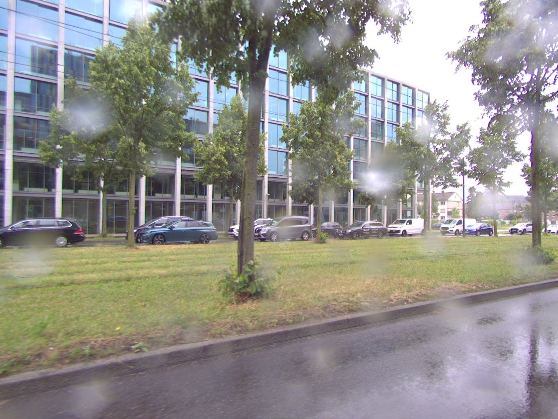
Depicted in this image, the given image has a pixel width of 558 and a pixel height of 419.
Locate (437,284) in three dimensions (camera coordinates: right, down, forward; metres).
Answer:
(3.09, 1.40, 6.61)

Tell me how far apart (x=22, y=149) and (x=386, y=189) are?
1447 inches

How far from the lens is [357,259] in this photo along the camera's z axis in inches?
446

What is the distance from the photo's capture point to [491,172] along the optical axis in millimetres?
30898

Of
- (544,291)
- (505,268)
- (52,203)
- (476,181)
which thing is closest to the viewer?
(544,291)

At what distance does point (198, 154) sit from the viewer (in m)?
30.5

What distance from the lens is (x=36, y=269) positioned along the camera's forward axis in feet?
28.5

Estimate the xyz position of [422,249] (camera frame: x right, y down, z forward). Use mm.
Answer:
(6341, 1688, 14975)

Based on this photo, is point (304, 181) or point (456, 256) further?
point (304, 181)

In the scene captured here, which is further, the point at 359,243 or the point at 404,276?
the point at 359,243

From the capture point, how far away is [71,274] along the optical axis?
8.09 m

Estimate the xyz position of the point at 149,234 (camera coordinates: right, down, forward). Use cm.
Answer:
(-725, 133, 1942)

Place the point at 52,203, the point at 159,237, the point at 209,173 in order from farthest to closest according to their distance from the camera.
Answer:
1. the point at 52,203
2. the point at 209,173
3. the point at 159,237

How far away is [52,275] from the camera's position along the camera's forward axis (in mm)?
7911

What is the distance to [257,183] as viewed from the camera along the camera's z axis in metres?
5.40

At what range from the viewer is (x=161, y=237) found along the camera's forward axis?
777 inches

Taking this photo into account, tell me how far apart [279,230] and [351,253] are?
1150 centimetres

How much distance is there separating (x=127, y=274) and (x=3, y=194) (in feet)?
102

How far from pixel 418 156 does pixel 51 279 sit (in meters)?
24.4

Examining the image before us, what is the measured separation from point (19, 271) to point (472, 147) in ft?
111

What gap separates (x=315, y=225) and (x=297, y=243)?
244 centimetres

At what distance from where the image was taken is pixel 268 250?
1394 cm

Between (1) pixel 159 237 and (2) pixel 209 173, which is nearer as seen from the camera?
(1) pixel 159 237
